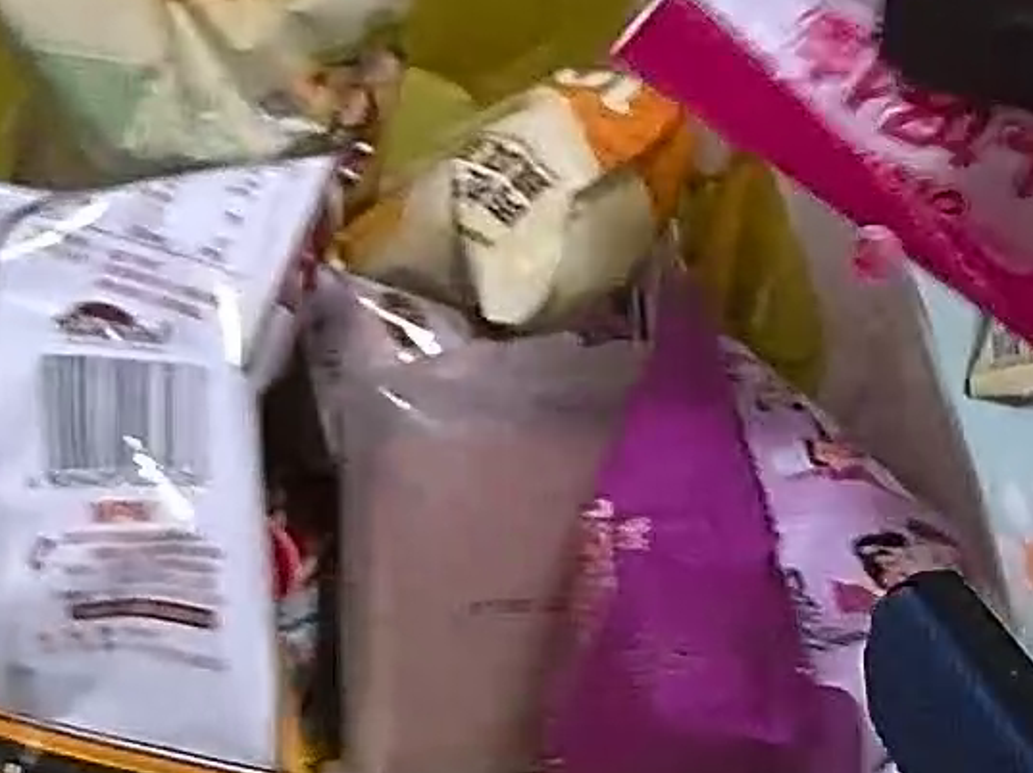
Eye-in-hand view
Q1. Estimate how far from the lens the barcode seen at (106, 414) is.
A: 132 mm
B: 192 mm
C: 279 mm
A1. B

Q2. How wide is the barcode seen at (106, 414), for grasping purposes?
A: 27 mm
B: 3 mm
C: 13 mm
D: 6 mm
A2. A

